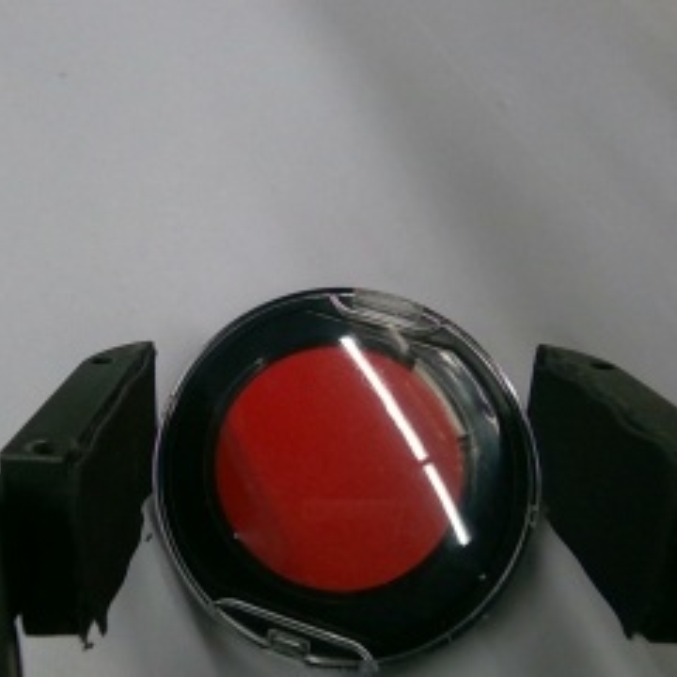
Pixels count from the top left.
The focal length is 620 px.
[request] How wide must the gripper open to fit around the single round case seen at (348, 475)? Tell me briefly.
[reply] Just about 2.3 inches.
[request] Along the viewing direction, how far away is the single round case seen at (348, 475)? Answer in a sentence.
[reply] The single round case seen at (348, 475) sits about 3.9 inches away.
